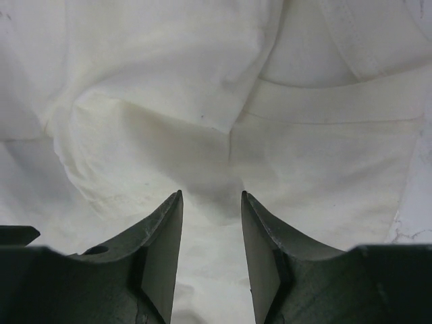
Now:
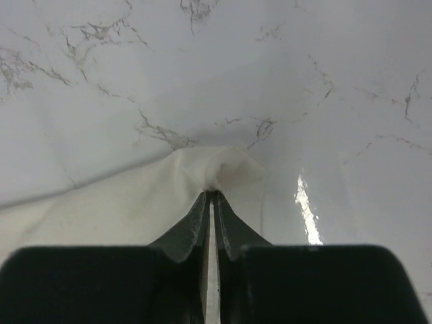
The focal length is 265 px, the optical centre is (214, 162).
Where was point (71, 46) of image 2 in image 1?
out of view
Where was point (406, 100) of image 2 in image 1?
out of view
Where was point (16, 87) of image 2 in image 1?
out of view
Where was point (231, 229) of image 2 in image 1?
on the gripper
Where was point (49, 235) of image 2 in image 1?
out of view
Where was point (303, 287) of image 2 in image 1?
on the gripper
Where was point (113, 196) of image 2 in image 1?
out of view
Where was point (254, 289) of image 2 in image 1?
on the gripper
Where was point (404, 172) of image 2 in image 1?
out of view
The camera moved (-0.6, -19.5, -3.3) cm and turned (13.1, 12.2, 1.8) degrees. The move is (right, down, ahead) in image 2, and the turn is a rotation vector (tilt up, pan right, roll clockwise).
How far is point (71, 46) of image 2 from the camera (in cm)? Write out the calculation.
Same point in image 1: out of view, so can't triangulate
Depth by eye: about 16.5 cm
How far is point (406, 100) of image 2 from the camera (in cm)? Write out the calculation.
Same point in image 1: out of view, so can't triangulate
Depth by eye: about 13.3 cm
